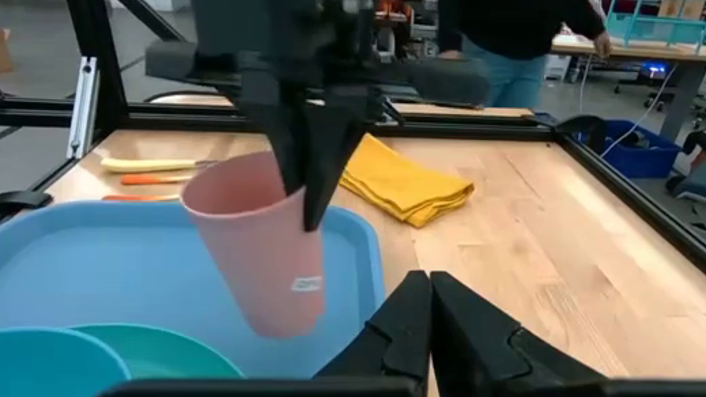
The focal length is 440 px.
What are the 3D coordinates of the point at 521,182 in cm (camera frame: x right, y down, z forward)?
(23.1, -2.1, 58.8)

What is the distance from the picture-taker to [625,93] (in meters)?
3.518

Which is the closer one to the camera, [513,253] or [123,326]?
[123,326]

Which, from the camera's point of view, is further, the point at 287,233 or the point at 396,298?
the point at 287,233

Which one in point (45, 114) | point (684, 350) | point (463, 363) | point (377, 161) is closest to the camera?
point (463, 363)

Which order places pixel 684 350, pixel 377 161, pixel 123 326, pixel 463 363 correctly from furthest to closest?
pixel 377 161, pixel 684 350, pixel 123 326, pixel 463 363

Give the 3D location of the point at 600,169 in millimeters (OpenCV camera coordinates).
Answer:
(361, -43, 618)

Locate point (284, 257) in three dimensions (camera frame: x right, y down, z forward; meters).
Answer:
(-0.038, 0.034, 0.252)

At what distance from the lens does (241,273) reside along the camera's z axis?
0.835 ft

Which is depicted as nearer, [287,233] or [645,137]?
[287,233]

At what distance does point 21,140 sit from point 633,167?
11.150 feet

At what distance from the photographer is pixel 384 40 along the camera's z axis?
2.169m

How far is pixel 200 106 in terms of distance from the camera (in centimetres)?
72.4

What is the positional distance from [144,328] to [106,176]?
1.067 feet

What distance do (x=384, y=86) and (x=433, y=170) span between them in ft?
1.334

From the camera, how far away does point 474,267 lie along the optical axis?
0.423 m

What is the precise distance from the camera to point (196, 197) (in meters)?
0.256

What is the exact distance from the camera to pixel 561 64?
11.053ft

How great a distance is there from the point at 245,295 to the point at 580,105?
10.998 feet

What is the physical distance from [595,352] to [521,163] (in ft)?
1.184

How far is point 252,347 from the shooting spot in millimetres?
328

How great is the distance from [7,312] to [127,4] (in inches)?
16.83

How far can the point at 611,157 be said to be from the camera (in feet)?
7.831
